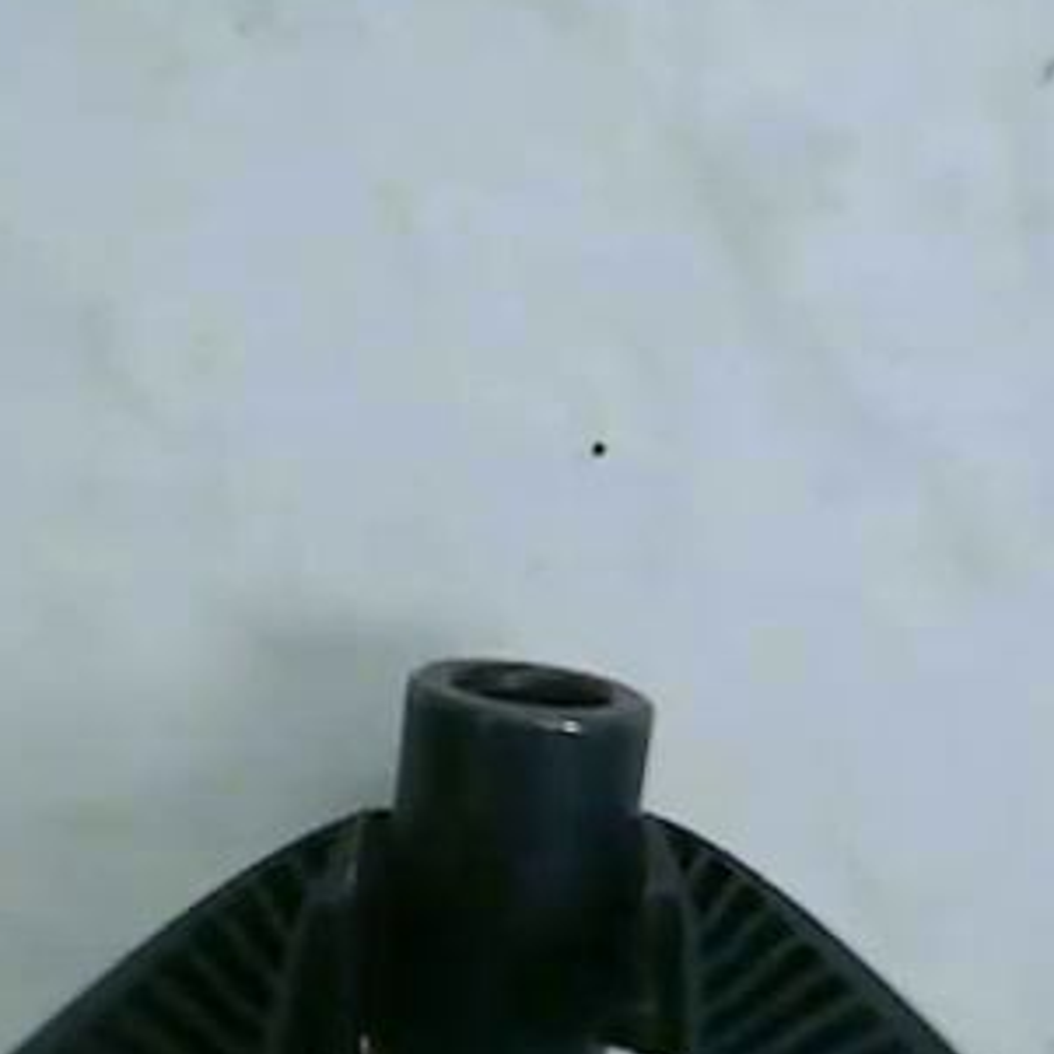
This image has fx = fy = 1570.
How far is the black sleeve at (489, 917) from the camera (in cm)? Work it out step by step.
True size ≈ 1.9 cm
Edges: (383, 902), (636, 938)
Size in pixels = √((636 - 383)² + (938 - 902)²) = 256 px
Distance = focal length · true size / size in pixels = 1570 · 1.9 / 256 = 11.7 cm
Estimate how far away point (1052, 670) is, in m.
0.139
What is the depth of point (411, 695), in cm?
11.7
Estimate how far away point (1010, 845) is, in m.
0.139
